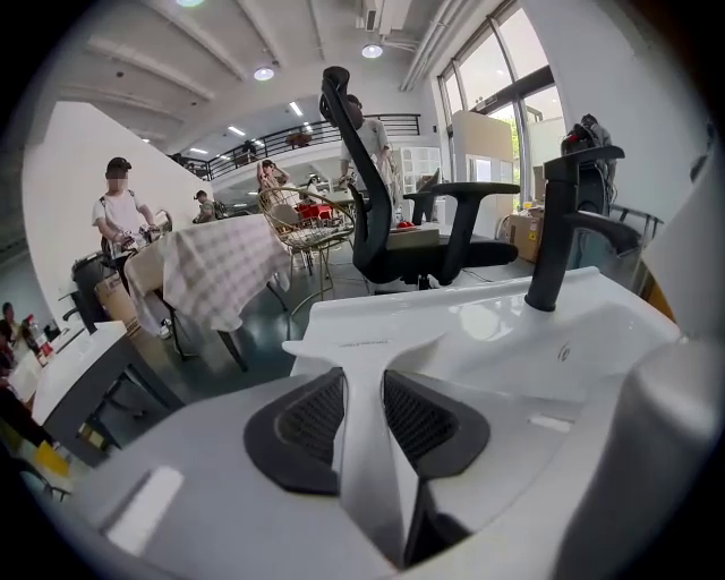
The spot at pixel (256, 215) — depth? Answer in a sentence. From the viewpoint of this photo, the spot at pixel (256, 215) is 80.9 cm away.
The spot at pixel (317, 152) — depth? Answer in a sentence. From the viewpoint of this photo, the spot at pixel (317, 152) is 441.8 cm away.
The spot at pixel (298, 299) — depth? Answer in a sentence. From the viewpoint of this photo, the spot at pixel (298, 299) is 130.9 cm away.
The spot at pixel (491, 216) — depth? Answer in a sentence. From the viewpoint of this photo, the spot at pixel (491, 216) is 223.6 cm away.
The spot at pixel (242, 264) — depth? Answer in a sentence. From the viewpoint of this photo, the spot at pixel (242, 264) is 70.2 cm away.
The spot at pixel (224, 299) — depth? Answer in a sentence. From the viewpoint of this photo, the spot at pixel (224, 299) is 55.0 cm away.
